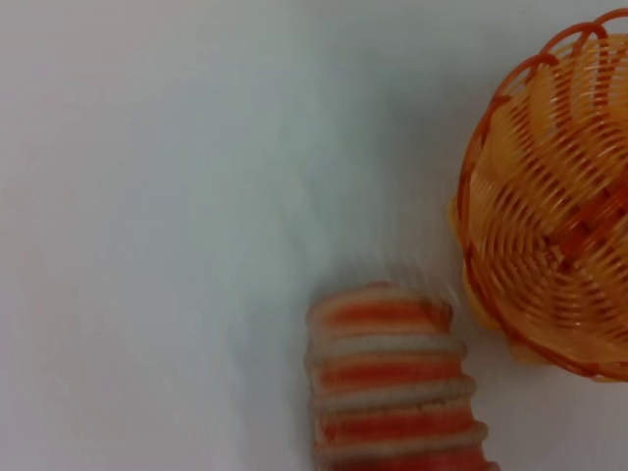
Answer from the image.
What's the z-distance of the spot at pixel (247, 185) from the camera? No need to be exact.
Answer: Roughly 245 millimetres from the viewpoint.
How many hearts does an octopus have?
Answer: Three
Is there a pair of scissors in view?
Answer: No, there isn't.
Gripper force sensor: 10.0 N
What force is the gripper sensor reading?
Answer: The gripper force sensor reads 10.0 N.
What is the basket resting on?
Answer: The basket is resting on a plain white surface.
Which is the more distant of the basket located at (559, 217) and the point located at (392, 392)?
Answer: That's the basket.
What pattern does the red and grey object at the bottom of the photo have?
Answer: Horizontal stripes
